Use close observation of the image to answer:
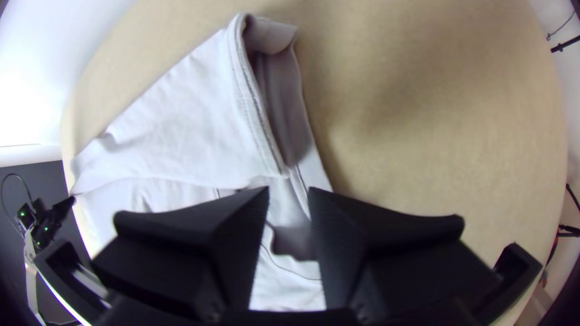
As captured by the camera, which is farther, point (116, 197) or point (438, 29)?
point (116, 197)

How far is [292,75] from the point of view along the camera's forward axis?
14.4cm

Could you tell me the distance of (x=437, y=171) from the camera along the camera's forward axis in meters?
0.12

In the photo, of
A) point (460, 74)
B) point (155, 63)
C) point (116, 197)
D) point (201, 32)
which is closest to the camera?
point (460, 74)

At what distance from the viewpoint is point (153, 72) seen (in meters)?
0.19

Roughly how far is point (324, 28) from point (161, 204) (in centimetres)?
24.0

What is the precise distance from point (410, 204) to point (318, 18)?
0.15 meters

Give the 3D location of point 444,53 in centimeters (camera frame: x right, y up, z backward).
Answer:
(11.5, 6.2, -11.2)

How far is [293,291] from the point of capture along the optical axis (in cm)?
15.4

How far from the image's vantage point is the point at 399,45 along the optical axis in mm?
123

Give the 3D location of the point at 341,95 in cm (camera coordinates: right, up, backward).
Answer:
(3.6, 2.9, -13.7)

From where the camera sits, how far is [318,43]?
0.457ft

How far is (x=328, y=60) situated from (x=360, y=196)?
0.325 feet

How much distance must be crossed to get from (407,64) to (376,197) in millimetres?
96

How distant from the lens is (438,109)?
117 millimetres

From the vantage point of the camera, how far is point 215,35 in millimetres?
162

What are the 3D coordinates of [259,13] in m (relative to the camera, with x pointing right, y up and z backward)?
(-0.025, 0.105, -0.152)

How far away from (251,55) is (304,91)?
0.05m

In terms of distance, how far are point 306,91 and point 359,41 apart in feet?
0.18

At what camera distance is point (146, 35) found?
19.9cm

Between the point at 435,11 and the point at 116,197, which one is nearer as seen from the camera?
the point at 435,11

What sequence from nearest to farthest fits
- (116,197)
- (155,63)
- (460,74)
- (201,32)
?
(460,74)
(201,32)
(155,63)
(116,197)
